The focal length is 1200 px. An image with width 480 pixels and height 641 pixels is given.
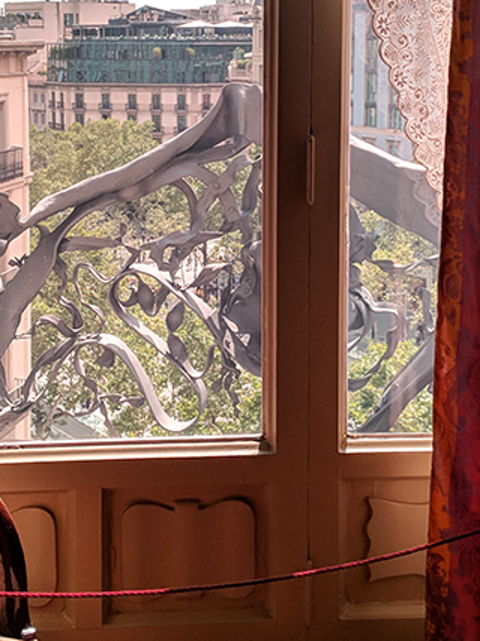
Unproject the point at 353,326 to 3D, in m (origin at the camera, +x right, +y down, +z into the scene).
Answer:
(0.25, 0.01, 2.66)

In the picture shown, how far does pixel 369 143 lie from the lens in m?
2.57

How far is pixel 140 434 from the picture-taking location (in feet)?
8.74

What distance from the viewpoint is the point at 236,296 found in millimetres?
2618

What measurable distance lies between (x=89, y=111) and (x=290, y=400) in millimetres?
760

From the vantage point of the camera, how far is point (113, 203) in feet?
8.30

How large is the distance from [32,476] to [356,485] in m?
0.71

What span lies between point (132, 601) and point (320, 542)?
434 mm

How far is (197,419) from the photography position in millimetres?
2668

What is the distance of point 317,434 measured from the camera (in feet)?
8.75

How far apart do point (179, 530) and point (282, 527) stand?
0.23 metres

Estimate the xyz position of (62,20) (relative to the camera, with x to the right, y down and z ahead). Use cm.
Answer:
(-37, -62, 242)

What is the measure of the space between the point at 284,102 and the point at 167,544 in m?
1.00

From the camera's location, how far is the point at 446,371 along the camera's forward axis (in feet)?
8.10

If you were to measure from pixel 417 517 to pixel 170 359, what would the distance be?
0.66 meters

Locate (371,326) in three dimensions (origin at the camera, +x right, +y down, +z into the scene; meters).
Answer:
(0.29, 0.01, 2.67)

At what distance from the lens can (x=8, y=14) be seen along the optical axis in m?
2.41

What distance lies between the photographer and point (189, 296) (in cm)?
260
